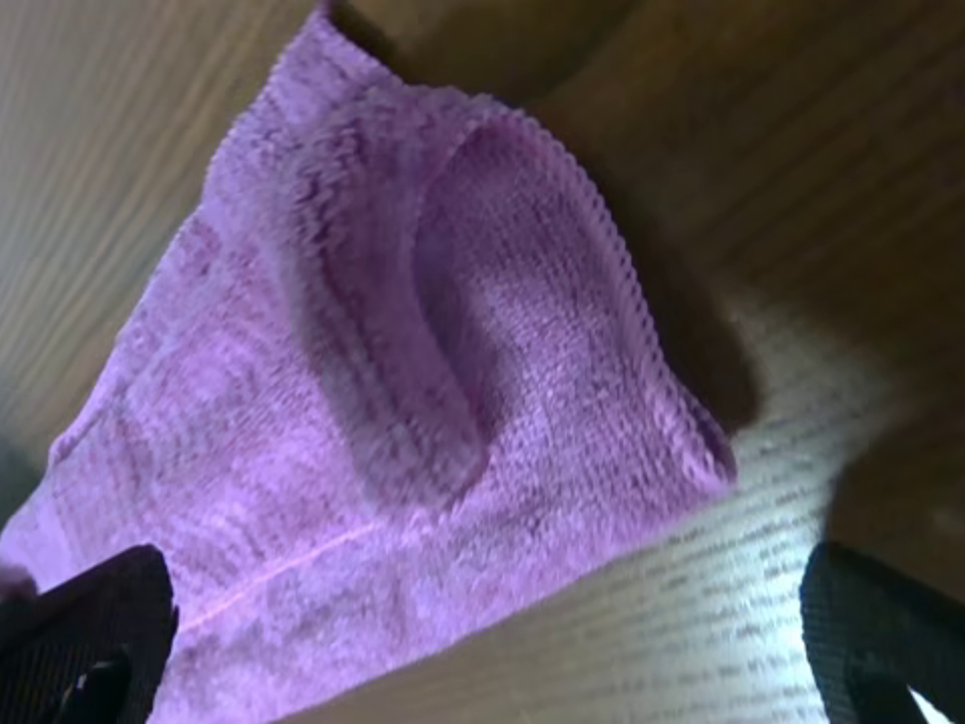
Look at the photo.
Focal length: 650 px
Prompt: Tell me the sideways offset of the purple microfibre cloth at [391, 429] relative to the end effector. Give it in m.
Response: From here, 0.014 m left.

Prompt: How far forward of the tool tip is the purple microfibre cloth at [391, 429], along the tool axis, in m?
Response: 0.019 m along the approach axis.

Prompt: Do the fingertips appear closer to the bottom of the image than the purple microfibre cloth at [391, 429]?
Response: Yes.

